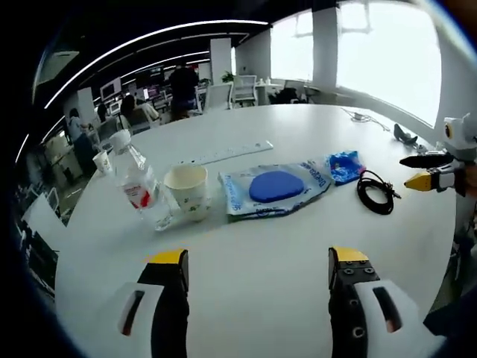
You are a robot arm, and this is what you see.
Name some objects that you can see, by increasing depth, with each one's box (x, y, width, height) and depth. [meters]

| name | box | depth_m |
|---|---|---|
| clear plastic bottle | [111, 130, 61, 100] | 0.169 |
| black coiled cable | [357, 170, 44, 45] | 0.245 |
| paper cup | [164, 165, 43, 57] | 0.252 |
| wet wipes pack | [218, 160, 114, 60] | 0.295 |
| blue snack packet | [326, 151, 40, 35] | 0.354 |
| white ruler | [177, 141, 97, 24] | 0.471 |
| office chair | [125, 107, 26, 28] | 1.700 |
| office chair | [204, 82, 29, 31] | 1.810 |
| office chair | [188, 87, 17, 29] | 2.652 |
| office chair | [233, 75, 24, 30] | 2.733 |
| green potted plant | [221, 71, 13, 12] | 2.850 |

